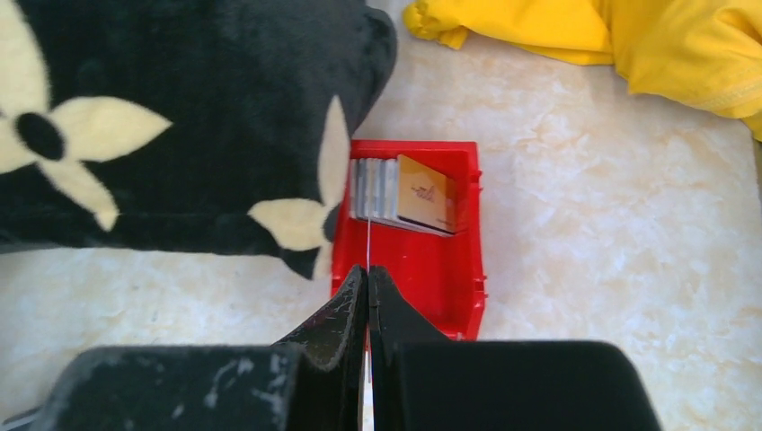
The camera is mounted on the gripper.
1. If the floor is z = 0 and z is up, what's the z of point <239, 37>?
17.5 centimetres
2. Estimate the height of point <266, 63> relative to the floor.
16.5 centimetres
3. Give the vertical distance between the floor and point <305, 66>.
15.2 centimetres
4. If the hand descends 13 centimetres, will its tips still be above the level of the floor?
yes
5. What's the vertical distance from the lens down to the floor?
38.9 centimetres
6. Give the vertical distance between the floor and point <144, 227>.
8.1 centimetres
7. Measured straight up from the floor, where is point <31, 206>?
10.3 centimetres
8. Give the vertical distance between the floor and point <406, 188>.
6.7 centimetres
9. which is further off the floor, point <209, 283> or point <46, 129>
point <46, 129>
